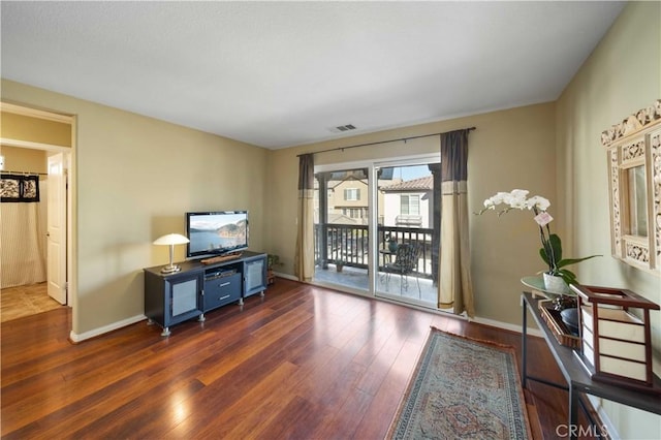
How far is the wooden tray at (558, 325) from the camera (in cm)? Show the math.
Edge pixels: (539, 301), (577, 349)
Actual span ≈ 33.4 cm
Span in pixels = sqrt((577 - 539)^2 + (349 - 301)^2) = 61 px
Focal length ≈ 240 px
Depth = focal length * actual span / span in pixels = 240 * 33.4 / 61 = 131.4 cm
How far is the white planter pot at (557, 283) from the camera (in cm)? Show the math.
Edge pixels: (543, 281), (569, 288)
Actual span ≈ 16.9 cm
Span in pixels = sqrt((569 - 543)^2 + (288 - 281)^2) = 27 px
Depth = focal length * actual span / span in pixels = 240 * 16.9 / 27 = 150.2 cm
